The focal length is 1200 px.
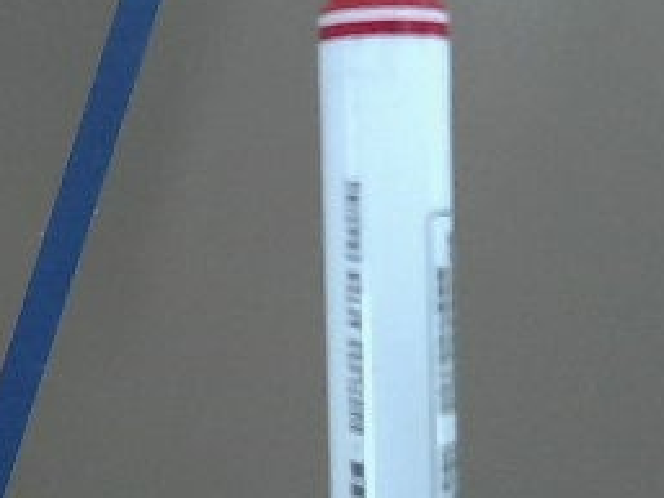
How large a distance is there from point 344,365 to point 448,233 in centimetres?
1.7

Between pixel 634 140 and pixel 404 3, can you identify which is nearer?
pixel 404 3

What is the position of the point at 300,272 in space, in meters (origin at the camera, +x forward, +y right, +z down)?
(0.298, -0.008, 0.006)

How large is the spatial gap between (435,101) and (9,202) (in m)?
0.196

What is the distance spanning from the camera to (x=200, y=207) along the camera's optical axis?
297 millimetres

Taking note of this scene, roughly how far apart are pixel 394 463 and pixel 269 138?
0.182m

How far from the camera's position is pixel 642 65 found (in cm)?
30.3

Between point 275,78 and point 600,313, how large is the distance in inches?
3.93

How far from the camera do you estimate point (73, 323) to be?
0.967 ft

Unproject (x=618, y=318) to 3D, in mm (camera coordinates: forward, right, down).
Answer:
(300, 71, 17)

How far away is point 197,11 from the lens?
11.75 inches

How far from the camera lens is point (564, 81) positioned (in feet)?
0.991

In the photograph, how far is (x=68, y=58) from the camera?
29.7cm

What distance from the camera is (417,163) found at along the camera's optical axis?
0.398 feet

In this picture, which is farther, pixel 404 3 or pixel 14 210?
pixel 14 210

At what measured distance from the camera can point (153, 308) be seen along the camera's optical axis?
0.970 feet

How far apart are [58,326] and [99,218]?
2.8 centimetres

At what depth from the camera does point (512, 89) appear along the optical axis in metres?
0.302

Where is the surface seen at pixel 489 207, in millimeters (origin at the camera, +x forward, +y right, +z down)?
(300, 39, -10)

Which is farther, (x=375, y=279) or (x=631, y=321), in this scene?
(x=631, y=321)

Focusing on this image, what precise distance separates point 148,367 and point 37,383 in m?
0.027
